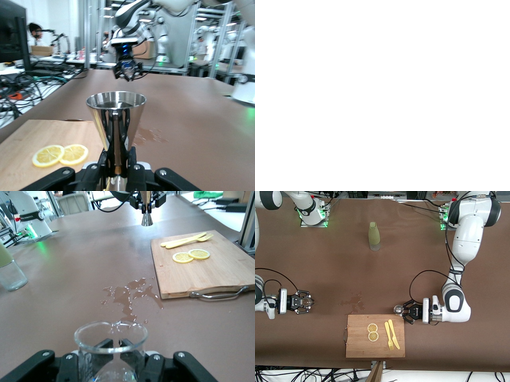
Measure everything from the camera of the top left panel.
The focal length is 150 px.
Input: Can you tell if the spot at column 231, row 106 is closer to the camera than the jigger @ column 116, row 115?
Output: no
Input: Tell me if the spot at column 82, row 109 is beyond 340 mm from the camera.
Output: yes
Input: The spot at column 201, row 156 is less than 200 mm from camera, true?
Output: no
